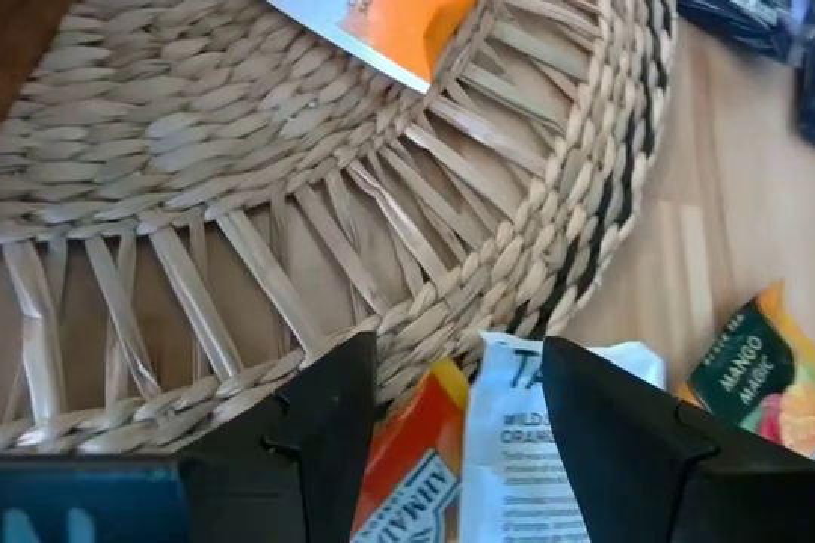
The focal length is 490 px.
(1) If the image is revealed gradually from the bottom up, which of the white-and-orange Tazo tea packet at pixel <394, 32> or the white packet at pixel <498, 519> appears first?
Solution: the white packet
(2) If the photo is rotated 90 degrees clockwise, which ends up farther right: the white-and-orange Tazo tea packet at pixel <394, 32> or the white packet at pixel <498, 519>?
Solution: the white-and-orange Tazo tea packet
